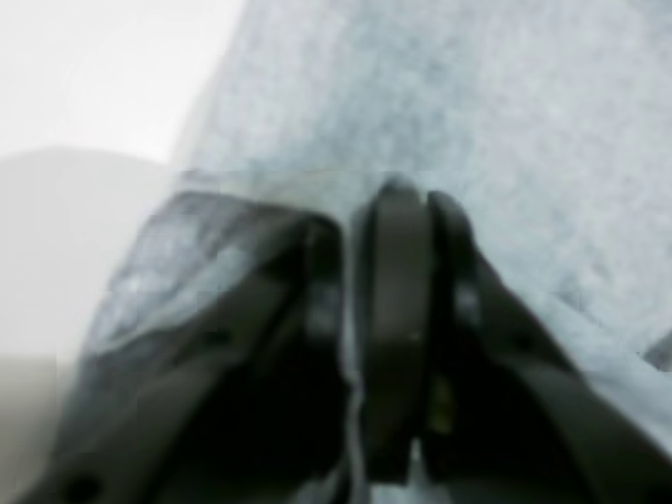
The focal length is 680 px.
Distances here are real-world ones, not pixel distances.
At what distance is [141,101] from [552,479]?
116 mm

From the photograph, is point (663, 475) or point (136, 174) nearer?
point (663, 475)

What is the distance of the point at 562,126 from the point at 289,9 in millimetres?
104

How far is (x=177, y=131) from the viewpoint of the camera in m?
0.154

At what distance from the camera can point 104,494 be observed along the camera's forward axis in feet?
0.209

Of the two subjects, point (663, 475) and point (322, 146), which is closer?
point (663, 475)

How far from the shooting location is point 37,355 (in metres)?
0.144

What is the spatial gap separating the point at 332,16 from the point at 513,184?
79mm

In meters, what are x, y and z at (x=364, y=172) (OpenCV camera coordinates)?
(0.008, -0.021, 0.181)

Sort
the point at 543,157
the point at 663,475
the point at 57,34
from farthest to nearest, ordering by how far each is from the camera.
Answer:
the point at 543,157 → the point at 57,34 → the point at 663,475

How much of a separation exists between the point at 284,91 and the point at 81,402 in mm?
84

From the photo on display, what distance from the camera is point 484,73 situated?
0.663ft

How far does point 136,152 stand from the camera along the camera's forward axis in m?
0.150

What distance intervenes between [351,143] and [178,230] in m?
0.052

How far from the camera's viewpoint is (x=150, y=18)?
0.487ft

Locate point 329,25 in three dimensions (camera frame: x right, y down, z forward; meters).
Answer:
(-0.001, -0.056, 0.172)

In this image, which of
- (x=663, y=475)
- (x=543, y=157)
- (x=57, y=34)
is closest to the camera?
(x=663, y=475)

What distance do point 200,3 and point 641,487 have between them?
133 mm

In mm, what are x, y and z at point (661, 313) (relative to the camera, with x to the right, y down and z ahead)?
(130, 25, 263)

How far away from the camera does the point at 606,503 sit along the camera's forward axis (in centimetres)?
6.1

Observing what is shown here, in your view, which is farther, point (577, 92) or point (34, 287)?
point (577, 92)

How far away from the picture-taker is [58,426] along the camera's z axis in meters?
0.147

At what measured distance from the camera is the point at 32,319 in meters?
0.142
